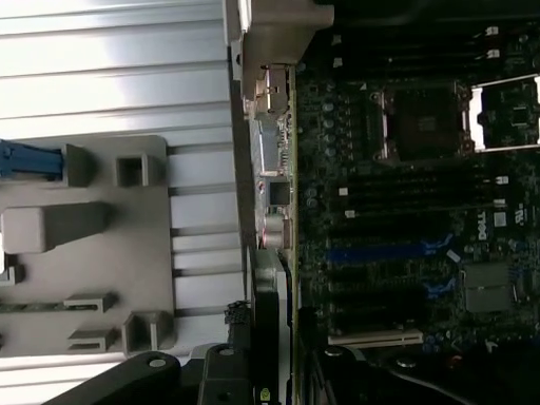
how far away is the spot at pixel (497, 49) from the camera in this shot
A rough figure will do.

38 centimetres.

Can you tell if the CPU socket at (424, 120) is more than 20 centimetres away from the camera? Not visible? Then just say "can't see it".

Yes.

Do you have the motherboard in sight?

Yes.

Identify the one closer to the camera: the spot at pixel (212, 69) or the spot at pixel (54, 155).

The spot at pixel (54, 155).

